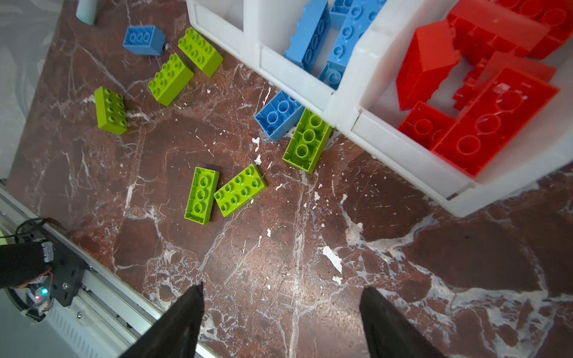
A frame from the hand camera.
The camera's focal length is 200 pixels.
### For the blue brick near x=313, y=26 and the lime brick near x=176, y=73, which is closer to the gripper's fingertips?
the blue brick

### To come in line with the gripper, should the green brick near x=247, y=184 be moved right or left in this photo?
right

### If the robot picked up the green brick near x=247, y=184, which way would it have to carry it in the image to reach the blue brick near x=313, y=26, down or up?
up

